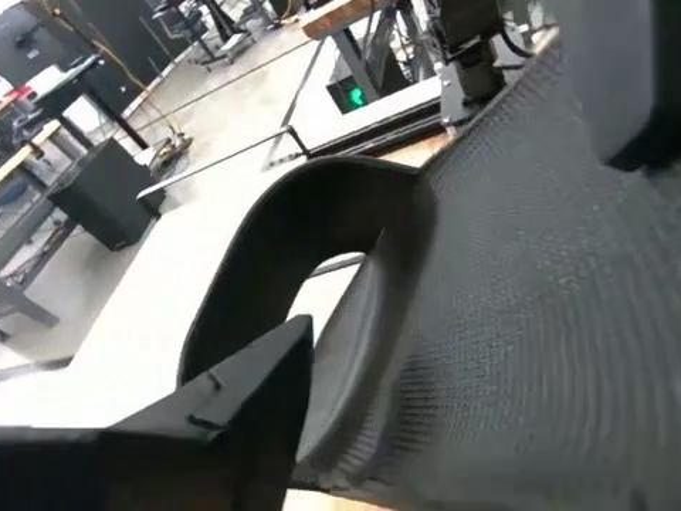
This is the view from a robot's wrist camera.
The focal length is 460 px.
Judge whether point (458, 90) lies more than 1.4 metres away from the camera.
nope

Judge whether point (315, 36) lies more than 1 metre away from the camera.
yep

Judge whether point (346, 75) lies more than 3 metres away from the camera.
nope

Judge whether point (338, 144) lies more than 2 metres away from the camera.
nope

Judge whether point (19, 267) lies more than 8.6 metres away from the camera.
nope

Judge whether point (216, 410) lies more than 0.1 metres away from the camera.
nope

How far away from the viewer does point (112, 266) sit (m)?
approximately 3.47 metres

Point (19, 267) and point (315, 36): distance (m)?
approximately 2.93 metres

